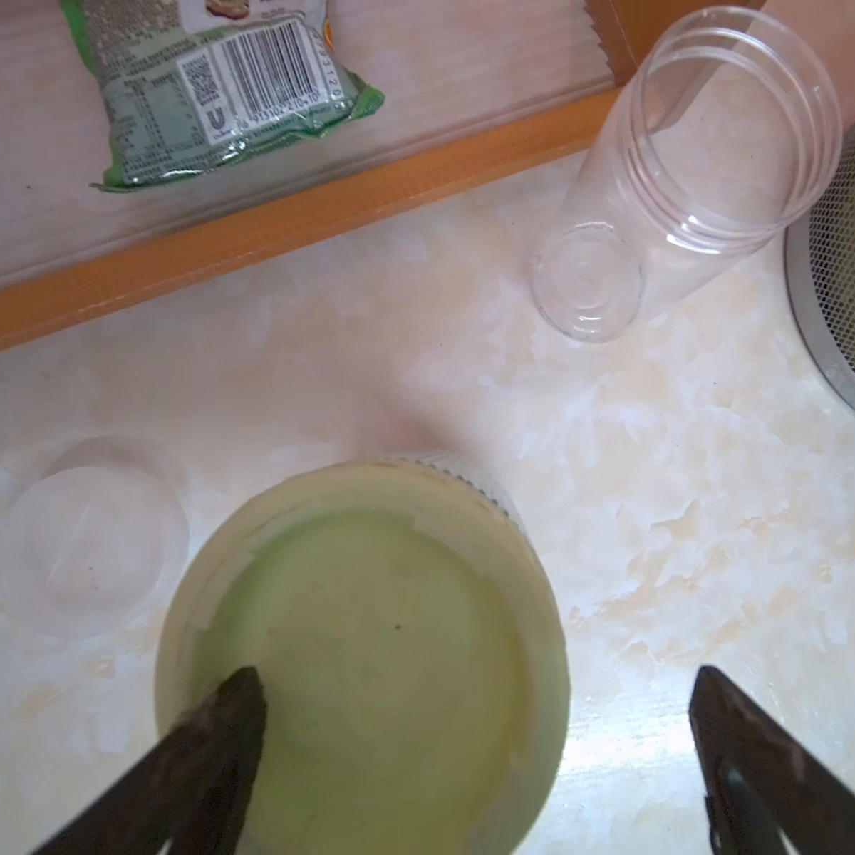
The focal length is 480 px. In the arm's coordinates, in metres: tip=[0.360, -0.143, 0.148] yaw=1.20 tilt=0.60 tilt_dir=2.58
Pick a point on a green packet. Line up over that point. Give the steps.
Green packet: at (225, 81)
Spot straight below the gripper: (444, 568)
Gap right in the image ≈ -0.092 m
Gap up in the image ≈ 0.190 m
Image right, in the arm's axes = (cos(yaw), sin(yaw)) = (cos(1.20), sin(1.20)) = (0.362, 0.932)
Image up, in the arm's axes = (-sin(yaw), cos(yaw)) = (-0.932, 0.362)
Move = gap right · image right + gap up · image up = -0.092 · (0.362, 0.932) + 0.190 · (-0.932, 0.362) = (-0.210, -0.017) m
New position = tip + move = (0.360, -0.143) + (-0.210, -0.017) = (0.150, -0.160) m
Length of the move = √((-0.210)² + (-0.017)²) = 0.211 m
Lined up before the move (within 0.02 m)? 0.211 ≥ 0.02, so no
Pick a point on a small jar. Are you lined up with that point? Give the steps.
Small jar: at (705, 203)
Spot straight below the gripper: (444, 568)
Gap right in the image ≈ 0.068 m
Gap up in the image ≈ 0.112 m
Image right, in the arm's axes = (cos(yaw), sin(yaw)) = (cos(1.20), sin(1.20)) = (0.362, 0.932)
Image up, in the arm's axes = (-sin(yaw), cos(yaw)) = (-0.932, 0.362)
Move = gap right · image right + gap up · image up = 0.068 · (0.362, 0.932) + 0.112 · (-0.932, 0.362) = (-0.080, 0.104) m
New position = tip + move = (0.360, -0.143) + (-0.080, 0.104) = (0.280, -0.039) m
Length of the move = √((-0.080)² + 0.104²) = 0.131 m
Lined up (within 0.02 m)? 0.131 ≥ 0.02, so no
